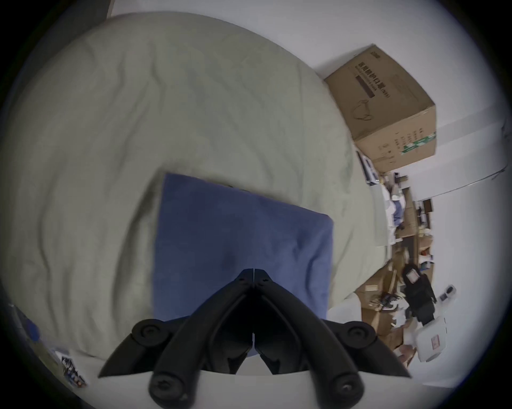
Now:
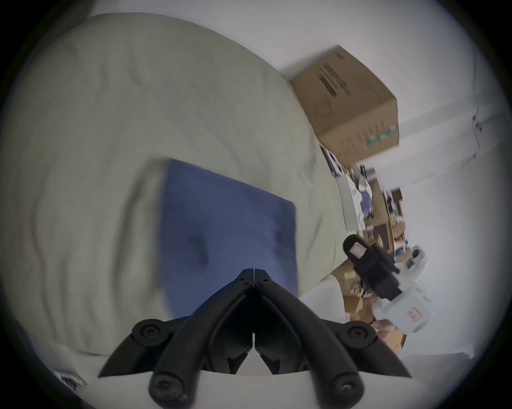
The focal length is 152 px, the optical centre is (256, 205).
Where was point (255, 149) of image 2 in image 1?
[288, 155]
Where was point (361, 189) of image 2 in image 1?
[394, 199]
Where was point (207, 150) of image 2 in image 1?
[232, 157]
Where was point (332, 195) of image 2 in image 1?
[366, 206]
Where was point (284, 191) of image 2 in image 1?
[316, 204]
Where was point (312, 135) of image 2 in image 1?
[349, 139]
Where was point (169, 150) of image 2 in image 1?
[188, 156]
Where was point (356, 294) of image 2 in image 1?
[374, 308]
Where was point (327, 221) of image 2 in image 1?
[357, 236]
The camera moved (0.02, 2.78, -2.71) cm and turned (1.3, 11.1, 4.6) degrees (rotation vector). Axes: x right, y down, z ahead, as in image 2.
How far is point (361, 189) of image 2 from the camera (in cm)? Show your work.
Same point in image 1: (394, 199)
Lens distortion: too large to triangulate
Depth: about 93.0 cm
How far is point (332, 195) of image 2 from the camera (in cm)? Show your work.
Same point in image 1: (366, 206)
Lens distortion: too large to triangulate
Depth: about 59.1 cm
